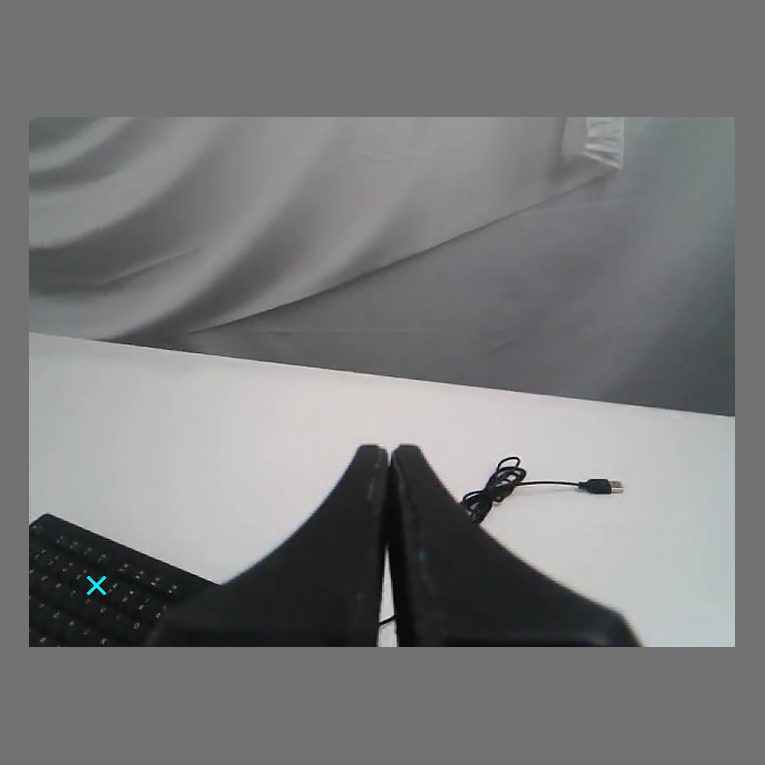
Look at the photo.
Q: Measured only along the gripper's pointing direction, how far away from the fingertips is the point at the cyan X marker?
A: 26 centimeters
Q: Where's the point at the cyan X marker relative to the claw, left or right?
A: left
